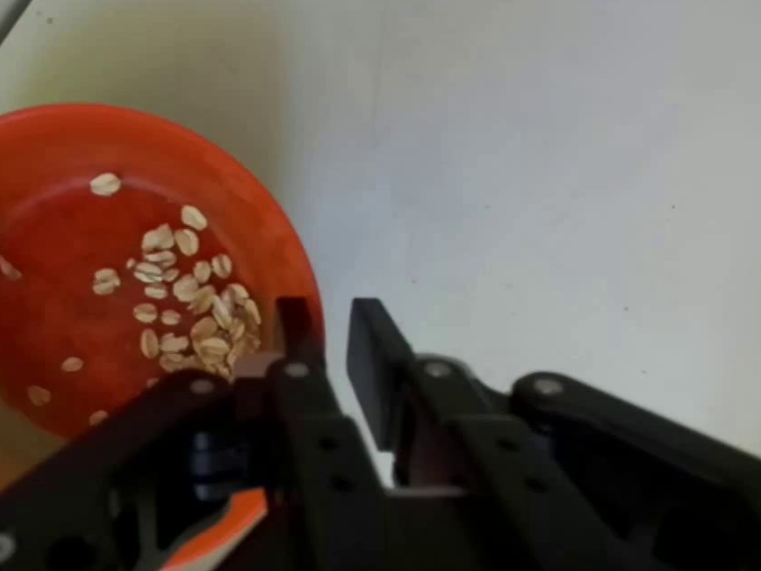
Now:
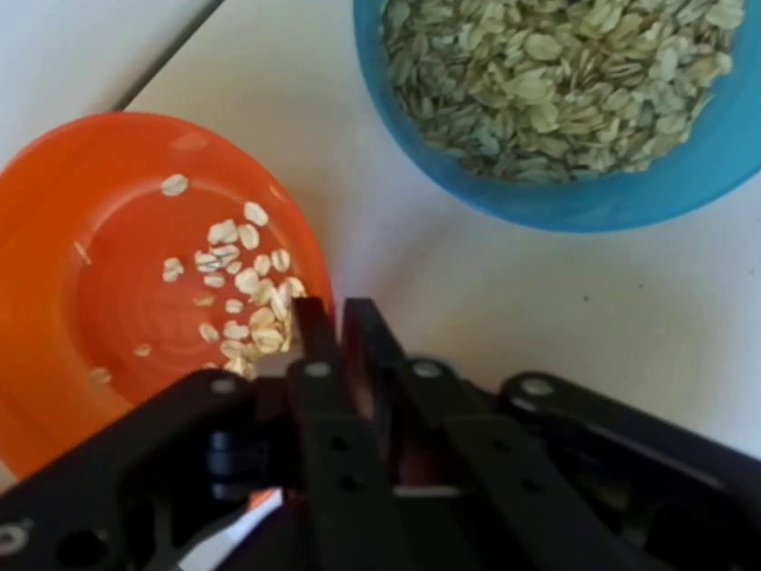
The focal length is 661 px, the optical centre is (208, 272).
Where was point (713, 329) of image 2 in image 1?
hidden
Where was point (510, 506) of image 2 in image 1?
on the gripper
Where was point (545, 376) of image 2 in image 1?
on the gripper
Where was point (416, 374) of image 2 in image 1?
on the gripper
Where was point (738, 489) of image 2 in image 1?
on the gripper
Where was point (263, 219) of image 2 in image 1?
moved
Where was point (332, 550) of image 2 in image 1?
on the gripper
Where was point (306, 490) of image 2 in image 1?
on the gripper
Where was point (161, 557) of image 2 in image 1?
on the gripper
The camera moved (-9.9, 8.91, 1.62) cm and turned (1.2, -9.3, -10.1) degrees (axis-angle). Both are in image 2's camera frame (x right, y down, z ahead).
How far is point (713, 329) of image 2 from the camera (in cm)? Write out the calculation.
Same point in image 1: hidden, so can't triangulate
Depth ≈ 21.5 cm
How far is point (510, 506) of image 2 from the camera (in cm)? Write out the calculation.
Same point in image 1: it moves with the camera, so can't triangulate
Depth ≈ 8.4 cm
